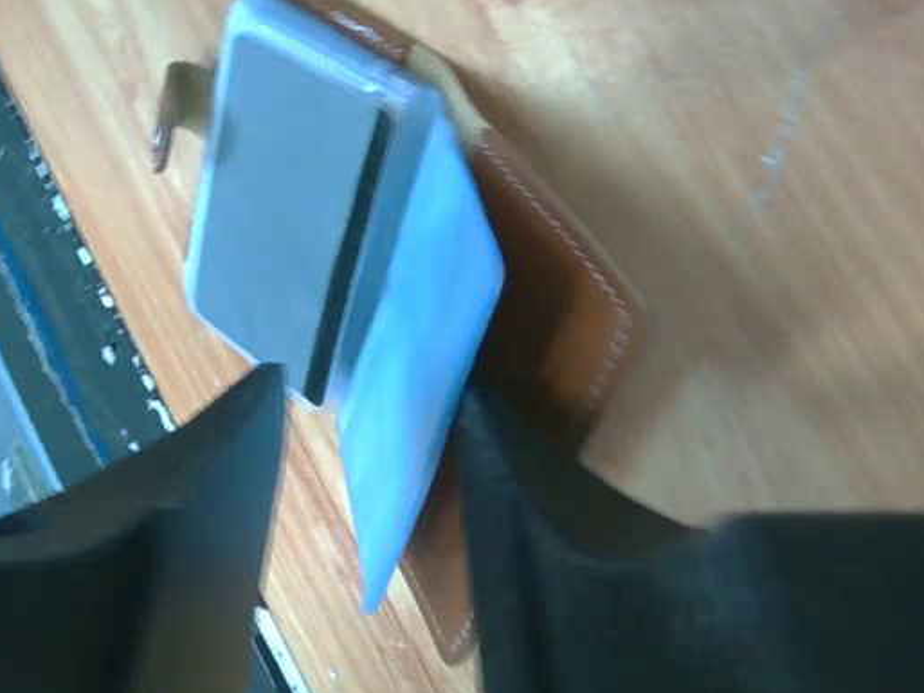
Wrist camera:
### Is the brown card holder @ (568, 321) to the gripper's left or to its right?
right

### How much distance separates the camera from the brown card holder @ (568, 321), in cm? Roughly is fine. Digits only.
13

